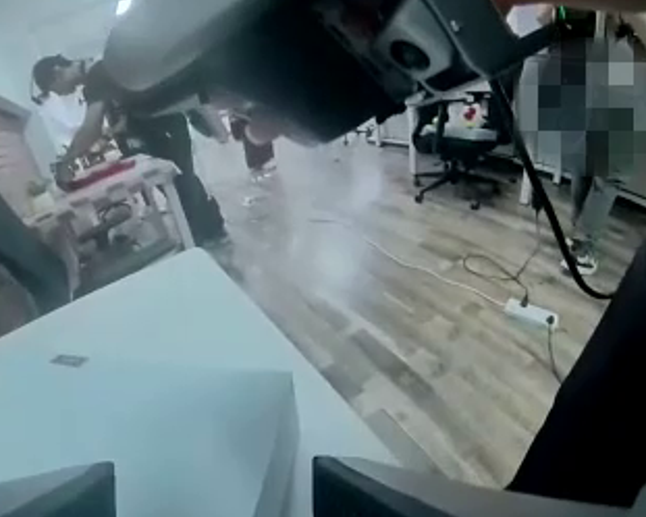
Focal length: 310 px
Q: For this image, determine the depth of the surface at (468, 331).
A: 137 centimeters
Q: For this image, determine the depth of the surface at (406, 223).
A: 223 centimeters
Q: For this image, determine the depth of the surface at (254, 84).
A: 13 centimeters
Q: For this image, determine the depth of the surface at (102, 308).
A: 32 centimeters
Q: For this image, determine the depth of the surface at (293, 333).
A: 144 centimeters
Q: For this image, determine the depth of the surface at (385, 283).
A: 170 centimeters
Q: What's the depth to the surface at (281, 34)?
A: 12 centimeters
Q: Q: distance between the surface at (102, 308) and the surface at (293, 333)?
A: 116 centimeters
